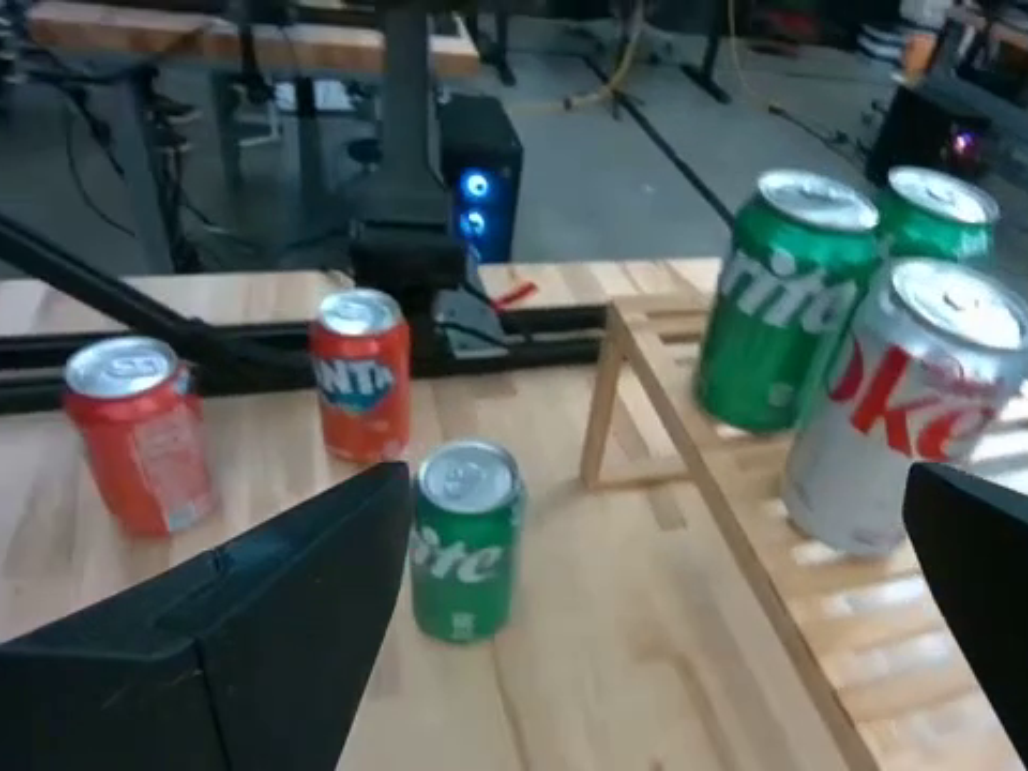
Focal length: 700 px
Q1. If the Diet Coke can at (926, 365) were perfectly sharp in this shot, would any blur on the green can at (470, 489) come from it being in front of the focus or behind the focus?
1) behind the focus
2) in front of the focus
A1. 1

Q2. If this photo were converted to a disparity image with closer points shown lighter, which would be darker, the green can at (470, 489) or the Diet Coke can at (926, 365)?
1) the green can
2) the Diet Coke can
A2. 1

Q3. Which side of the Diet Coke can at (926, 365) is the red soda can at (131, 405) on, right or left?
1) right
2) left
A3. 2

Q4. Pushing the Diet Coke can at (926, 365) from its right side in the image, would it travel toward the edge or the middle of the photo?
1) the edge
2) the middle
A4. 2

